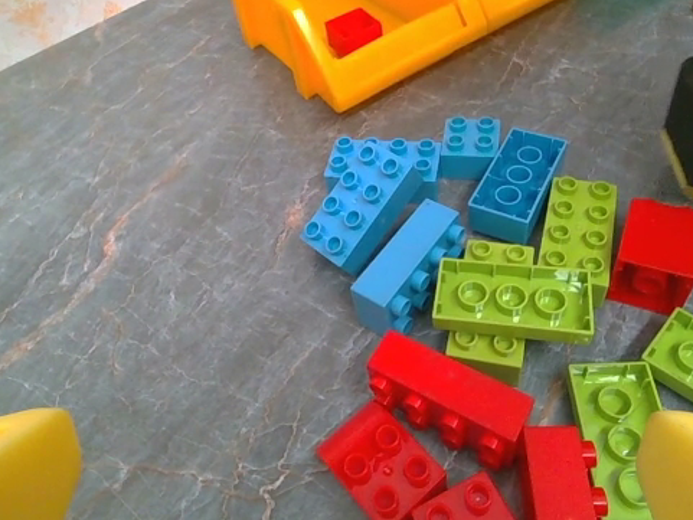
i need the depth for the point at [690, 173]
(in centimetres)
about 25.0 centimetres
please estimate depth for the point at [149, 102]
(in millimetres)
about 426 millimetres
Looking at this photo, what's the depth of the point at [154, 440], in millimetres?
about 261 millimetres
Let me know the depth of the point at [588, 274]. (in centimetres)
about 24.0 centimetres
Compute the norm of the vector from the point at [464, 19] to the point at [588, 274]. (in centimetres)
about 20.5 centimetres
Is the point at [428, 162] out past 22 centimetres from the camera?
yes
